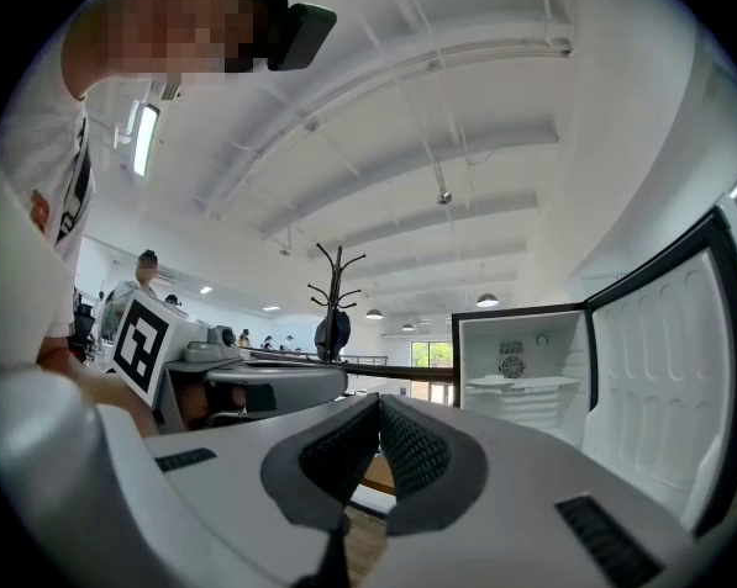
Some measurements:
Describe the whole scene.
A gripper with dark, textured fingers fills the bottom of the view, in a bright room with a high white ceiling and hanging lamps. A small fridge stands open on the right, and a black coat rack stands near the middle. On the left, a person is close to the camera beside a black and white square marker, with more people further back.
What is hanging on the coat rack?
A dark item that looks like a cap or bag is hanging on it.
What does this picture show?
It is a wide-angle view over a robot gripper in a large white room, with an open, empty-looking fridge, a coat rack and several people around.
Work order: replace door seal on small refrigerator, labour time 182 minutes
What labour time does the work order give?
182 minutes
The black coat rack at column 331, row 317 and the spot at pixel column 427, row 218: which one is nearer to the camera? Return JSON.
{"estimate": "black coat rack at column 331, row 317"}
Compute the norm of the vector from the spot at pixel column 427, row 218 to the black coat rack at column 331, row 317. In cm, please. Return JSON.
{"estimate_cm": 420}
